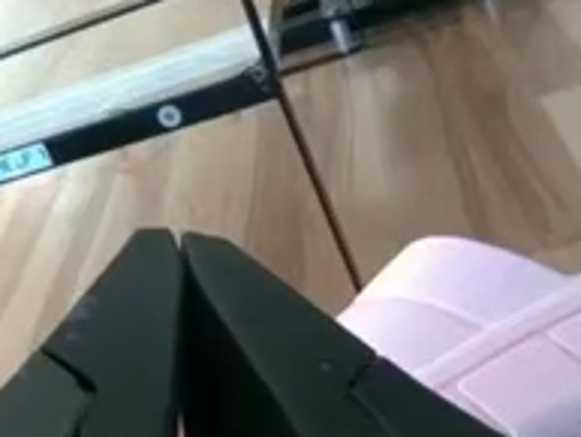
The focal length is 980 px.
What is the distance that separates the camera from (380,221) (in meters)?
0.49

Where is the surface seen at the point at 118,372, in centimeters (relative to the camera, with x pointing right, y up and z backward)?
(-1.3, -1.1, -7.2)

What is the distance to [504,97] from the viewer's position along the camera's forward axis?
56.2 centimetres

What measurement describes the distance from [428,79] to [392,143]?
0.08 meters

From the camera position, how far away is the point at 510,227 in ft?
1.49

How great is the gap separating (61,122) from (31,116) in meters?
0.02

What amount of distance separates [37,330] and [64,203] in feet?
0.50

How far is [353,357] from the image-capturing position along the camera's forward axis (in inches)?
3.08

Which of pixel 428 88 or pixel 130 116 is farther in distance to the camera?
pixel 428 88

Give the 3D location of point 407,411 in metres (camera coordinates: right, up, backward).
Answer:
(0.008, -0.013, -0.071)

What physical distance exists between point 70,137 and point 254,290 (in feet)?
0.83

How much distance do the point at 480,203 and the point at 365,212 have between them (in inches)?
2.28

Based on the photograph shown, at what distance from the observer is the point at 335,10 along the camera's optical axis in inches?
29.39

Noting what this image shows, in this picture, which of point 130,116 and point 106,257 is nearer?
point 130,116

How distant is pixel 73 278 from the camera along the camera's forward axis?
546mm

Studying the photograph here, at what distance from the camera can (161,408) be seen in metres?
0.07

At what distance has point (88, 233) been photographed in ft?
1.94

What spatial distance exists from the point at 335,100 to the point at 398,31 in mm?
97

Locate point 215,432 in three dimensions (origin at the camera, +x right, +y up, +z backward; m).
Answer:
(-0.007, -0.019, -0.089)

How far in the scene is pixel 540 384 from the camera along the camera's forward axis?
0.638 ft
